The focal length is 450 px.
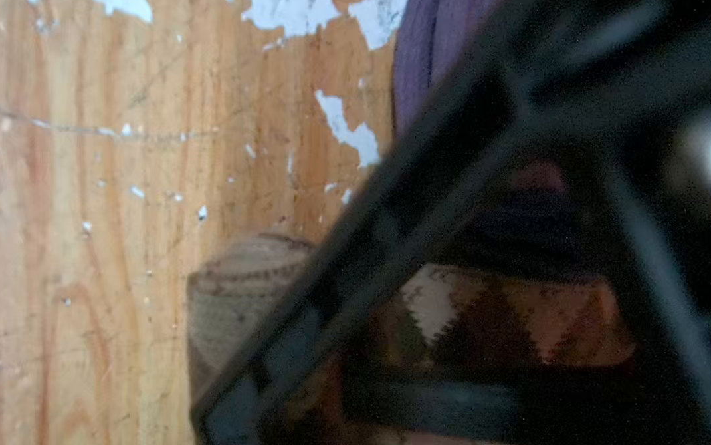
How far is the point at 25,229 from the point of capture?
76 millimetres

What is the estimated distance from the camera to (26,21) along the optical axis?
0.078 m

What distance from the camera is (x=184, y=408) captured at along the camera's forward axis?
9.0 centimetres

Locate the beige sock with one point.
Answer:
(252,286)

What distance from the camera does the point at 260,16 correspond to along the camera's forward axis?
0.336ft

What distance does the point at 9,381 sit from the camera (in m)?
0.073

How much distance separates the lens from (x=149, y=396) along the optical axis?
87 millimetres

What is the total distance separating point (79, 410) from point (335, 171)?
0.249ft

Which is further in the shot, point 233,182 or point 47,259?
point 233,182

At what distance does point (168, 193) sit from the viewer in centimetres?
9.0

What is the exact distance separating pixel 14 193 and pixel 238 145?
46 mm

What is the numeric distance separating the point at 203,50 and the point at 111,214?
38mm

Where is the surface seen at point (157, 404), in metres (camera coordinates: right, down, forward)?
(-0.043, 0.037, 0.087)

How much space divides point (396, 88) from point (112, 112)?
67mm

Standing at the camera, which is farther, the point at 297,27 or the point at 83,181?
the point at 297,27

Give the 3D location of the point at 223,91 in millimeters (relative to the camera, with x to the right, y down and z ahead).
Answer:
(-29, -27, 97)

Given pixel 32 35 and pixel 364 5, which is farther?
pixel 364 5

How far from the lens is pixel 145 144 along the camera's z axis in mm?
88
